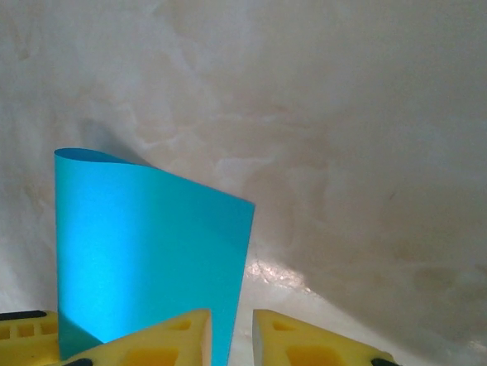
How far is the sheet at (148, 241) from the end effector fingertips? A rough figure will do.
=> 0.06 m.
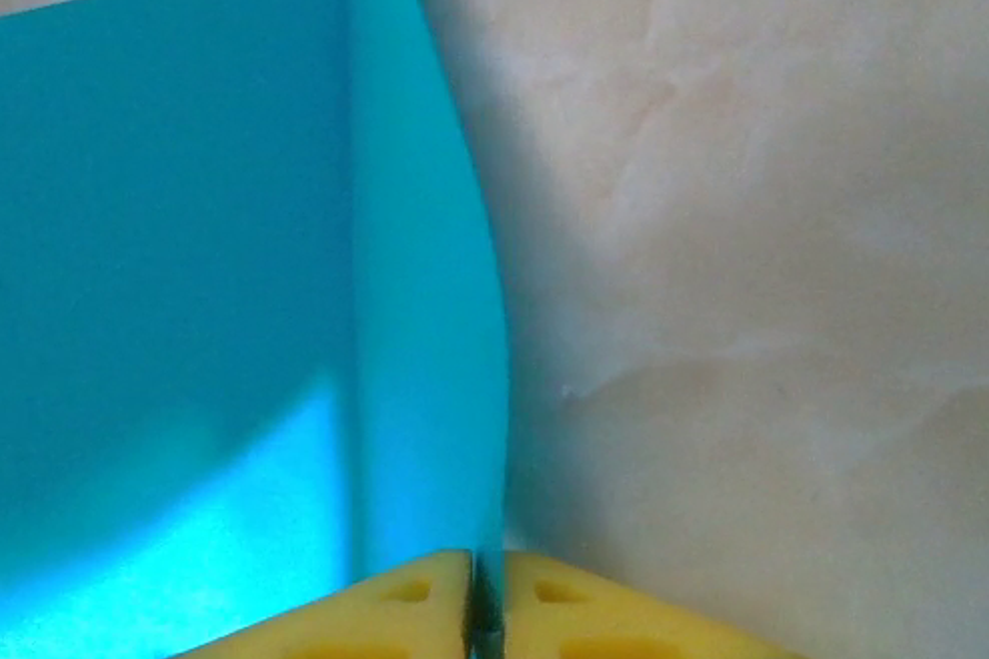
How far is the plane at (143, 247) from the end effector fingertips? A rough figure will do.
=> 0.06 m.
